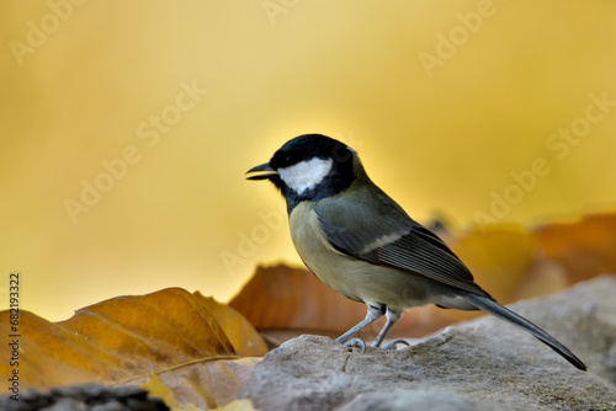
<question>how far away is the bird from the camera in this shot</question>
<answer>Depth: 36.2 centimetres.</answer>
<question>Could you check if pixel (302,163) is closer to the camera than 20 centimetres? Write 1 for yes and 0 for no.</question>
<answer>0</answer>
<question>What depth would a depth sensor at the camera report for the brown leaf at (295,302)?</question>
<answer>Depth: 37.7 centimetres.</answer>
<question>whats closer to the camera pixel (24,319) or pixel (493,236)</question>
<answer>That would be pixel (24,319).</answer>
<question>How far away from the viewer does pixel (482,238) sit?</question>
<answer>Roughly 45.9 centimetres.</answer>
